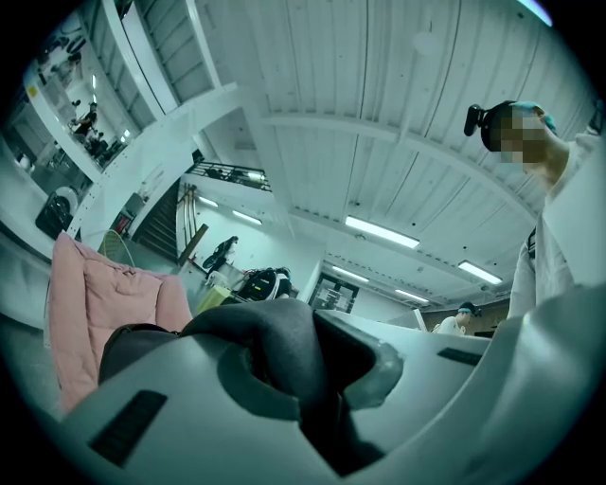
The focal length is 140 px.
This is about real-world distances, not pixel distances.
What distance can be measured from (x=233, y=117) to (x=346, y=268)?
24.719ft

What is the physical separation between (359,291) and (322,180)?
16.575 feet

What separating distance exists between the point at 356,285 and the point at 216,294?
568.1 cm

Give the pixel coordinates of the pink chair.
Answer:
[85, 303]

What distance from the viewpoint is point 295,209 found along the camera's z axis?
129.16 inches

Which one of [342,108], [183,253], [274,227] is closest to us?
[342,108]

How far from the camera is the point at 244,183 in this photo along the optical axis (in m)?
4.322

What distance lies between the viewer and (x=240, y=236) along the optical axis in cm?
435.8

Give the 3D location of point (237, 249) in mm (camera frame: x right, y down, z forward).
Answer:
(-2079, 339, 4152)

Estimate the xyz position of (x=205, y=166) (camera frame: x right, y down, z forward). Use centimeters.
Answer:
(-435.8, -320.2, 517.3)

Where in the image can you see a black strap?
(284, 355)

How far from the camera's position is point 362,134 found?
1.215 m

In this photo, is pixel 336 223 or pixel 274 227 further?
pixel 274 227

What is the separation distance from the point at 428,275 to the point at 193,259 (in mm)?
6925

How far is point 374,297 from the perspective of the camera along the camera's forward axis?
5.427 metres

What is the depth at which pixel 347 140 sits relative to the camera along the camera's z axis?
59.57 inches

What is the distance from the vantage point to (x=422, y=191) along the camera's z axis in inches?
60.34

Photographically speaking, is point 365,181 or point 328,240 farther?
point 328,240

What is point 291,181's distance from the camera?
2.622 metres
